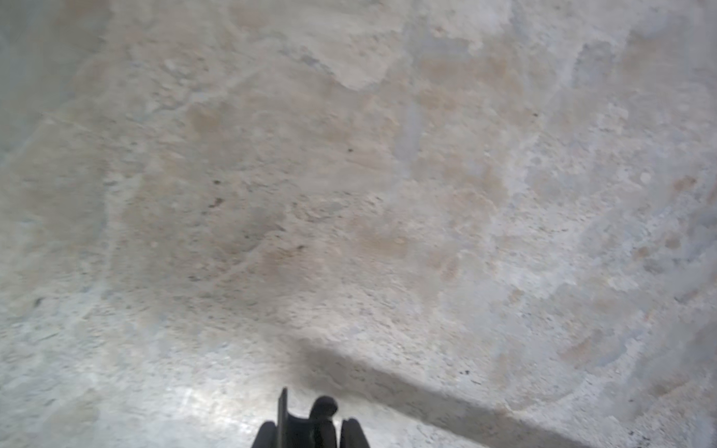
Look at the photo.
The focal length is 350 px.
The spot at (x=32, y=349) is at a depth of 10.0 centimetres.
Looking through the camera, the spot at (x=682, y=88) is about 17.2 centimetres away.
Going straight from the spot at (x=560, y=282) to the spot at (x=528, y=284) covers 1.7 centimetres.
